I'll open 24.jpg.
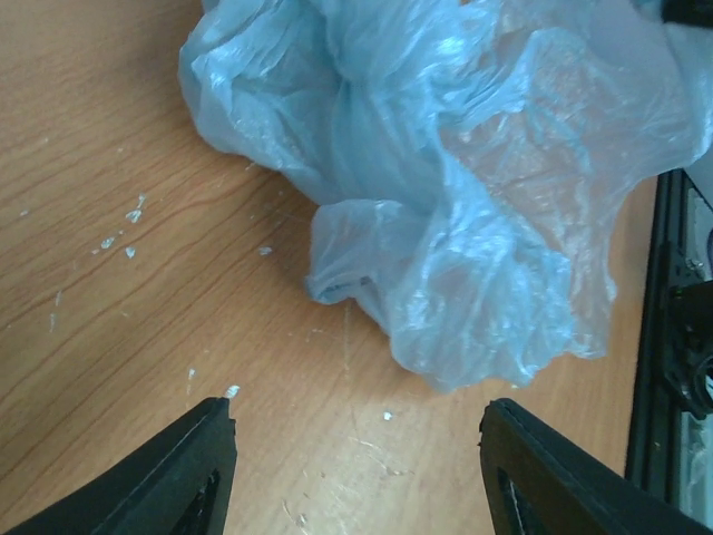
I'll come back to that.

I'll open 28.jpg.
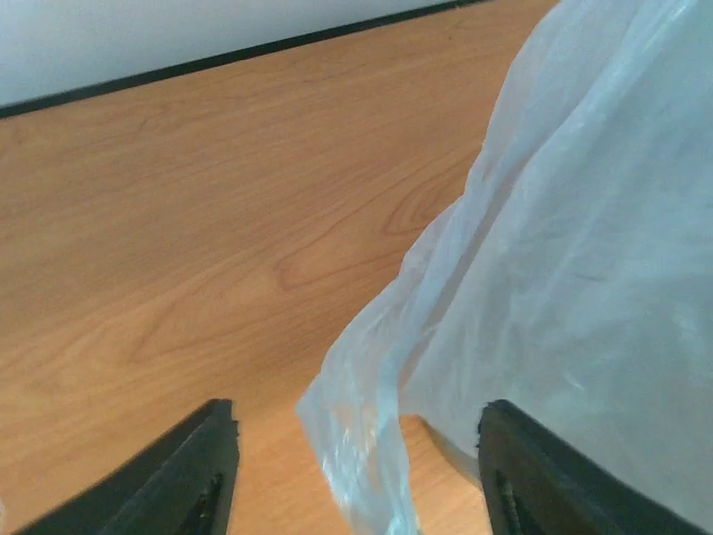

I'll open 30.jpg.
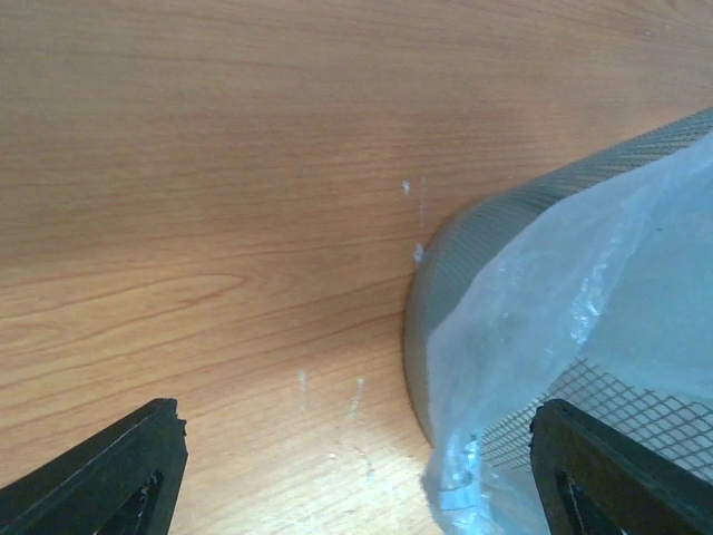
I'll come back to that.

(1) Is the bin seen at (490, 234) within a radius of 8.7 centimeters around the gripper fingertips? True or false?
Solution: false
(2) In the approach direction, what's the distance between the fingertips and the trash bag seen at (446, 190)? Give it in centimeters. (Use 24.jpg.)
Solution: 8.5 centimeters along the approach axis.
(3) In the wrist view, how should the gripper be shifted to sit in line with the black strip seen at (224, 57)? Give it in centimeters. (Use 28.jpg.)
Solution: Translate 12.4 centimeters to the left and 8.2 centimeters up.
